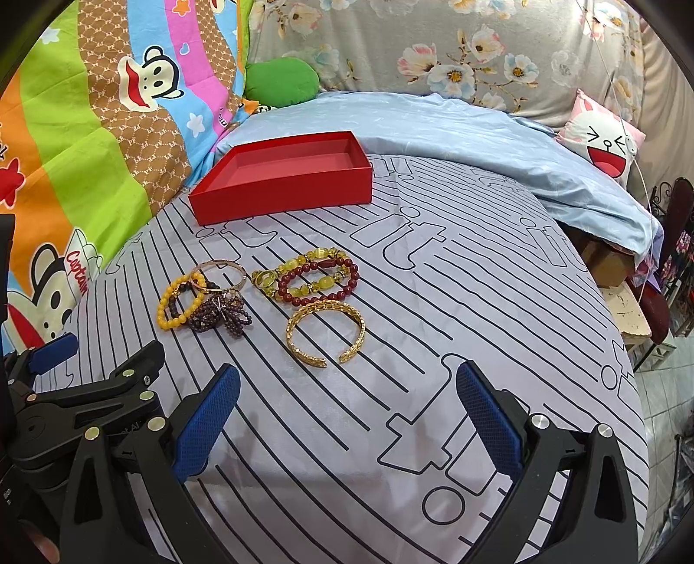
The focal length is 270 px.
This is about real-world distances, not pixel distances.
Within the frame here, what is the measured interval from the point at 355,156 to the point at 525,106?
110.1cm

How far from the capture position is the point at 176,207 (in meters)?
0.38

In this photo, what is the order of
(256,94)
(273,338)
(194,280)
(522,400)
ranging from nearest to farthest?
(522,400), (273,338), (194,280), (256,94)

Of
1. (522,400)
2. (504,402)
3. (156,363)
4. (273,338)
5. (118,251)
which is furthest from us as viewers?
(118,251)

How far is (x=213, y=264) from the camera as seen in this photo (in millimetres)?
264

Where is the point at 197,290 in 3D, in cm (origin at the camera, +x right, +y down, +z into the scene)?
(-15.3, -0.2, 24.2)

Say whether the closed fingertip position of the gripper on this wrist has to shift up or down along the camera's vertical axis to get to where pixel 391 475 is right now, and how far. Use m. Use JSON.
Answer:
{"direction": "down", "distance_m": 0.070}

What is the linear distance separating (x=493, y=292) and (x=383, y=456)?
0.565ft

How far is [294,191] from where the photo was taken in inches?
12.25

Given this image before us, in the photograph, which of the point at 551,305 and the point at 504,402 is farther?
the point at 551,305

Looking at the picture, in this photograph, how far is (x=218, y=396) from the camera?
8.9cm

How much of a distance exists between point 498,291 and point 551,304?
0.202 ft

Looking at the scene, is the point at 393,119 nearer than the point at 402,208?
No

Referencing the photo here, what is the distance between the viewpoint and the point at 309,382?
175 millimetres

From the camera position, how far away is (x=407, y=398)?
16.3cm

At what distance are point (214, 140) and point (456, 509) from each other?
0.75m

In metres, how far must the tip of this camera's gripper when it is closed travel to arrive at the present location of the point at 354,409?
0.05

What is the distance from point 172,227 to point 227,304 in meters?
0.23

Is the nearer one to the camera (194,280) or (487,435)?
(487,435)

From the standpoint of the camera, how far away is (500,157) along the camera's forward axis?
44.4cm

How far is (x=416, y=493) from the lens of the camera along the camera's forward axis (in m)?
0.12

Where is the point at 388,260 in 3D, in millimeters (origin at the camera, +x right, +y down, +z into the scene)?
(39, -30, 257)

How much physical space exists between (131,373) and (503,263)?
0.32m

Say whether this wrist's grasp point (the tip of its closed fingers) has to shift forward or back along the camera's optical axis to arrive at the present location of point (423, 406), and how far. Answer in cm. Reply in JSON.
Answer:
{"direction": "forward", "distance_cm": 2.9}

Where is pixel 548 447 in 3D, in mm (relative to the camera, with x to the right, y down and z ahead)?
(56, 44, 50)

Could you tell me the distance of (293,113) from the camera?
729 millimetres

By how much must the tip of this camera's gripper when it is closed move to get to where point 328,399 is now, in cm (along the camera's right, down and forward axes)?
(-1.4, 3.4, 3.7)
